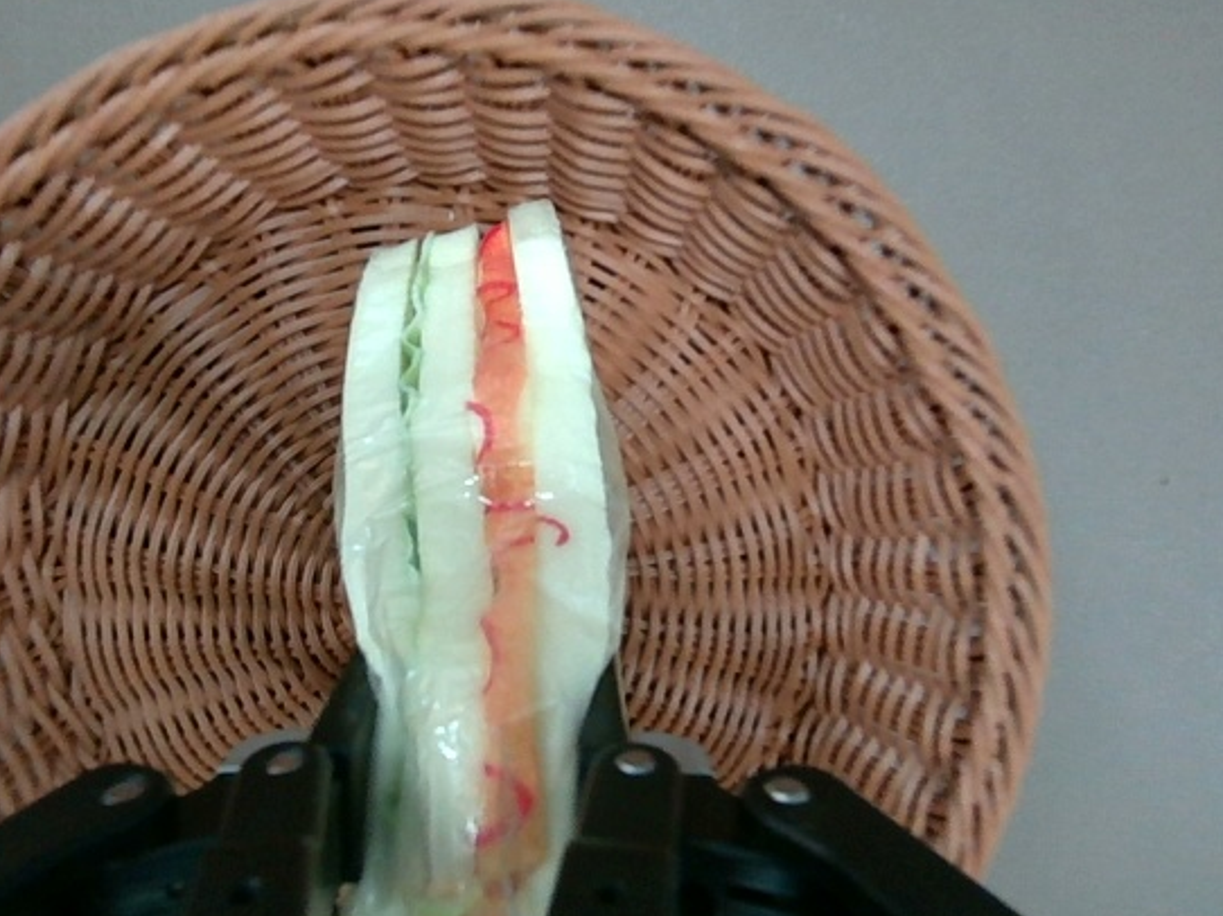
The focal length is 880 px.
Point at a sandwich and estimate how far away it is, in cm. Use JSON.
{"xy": [484, 535], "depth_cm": 14.9}
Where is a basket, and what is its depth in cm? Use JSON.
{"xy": [95, 425], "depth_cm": 23.8}
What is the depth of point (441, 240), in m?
0.176
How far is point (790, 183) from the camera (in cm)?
18.8
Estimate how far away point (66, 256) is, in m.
0.208
